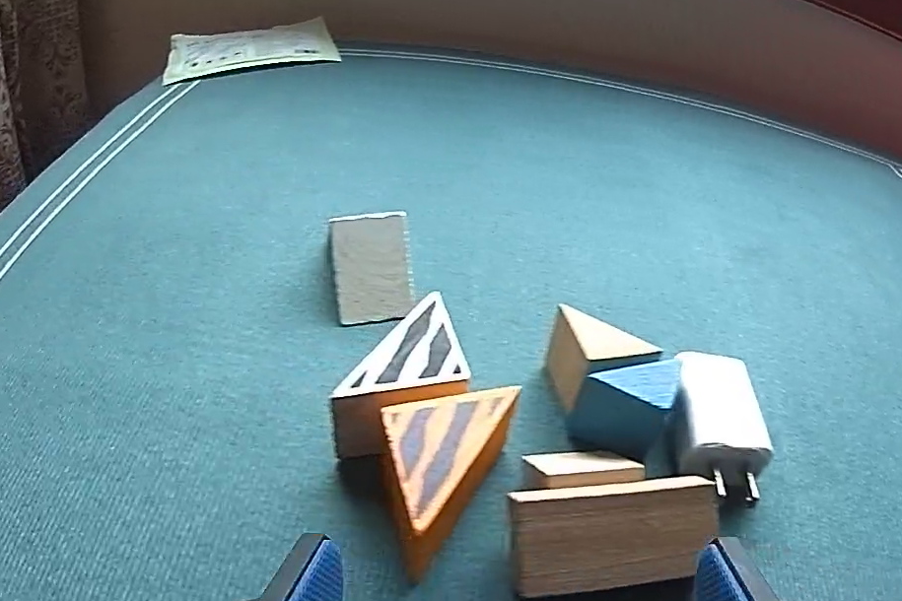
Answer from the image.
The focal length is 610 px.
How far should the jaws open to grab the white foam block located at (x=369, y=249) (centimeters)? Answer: 3.1
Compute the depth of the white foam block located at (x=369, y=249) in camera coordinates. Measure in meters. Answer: 0.232
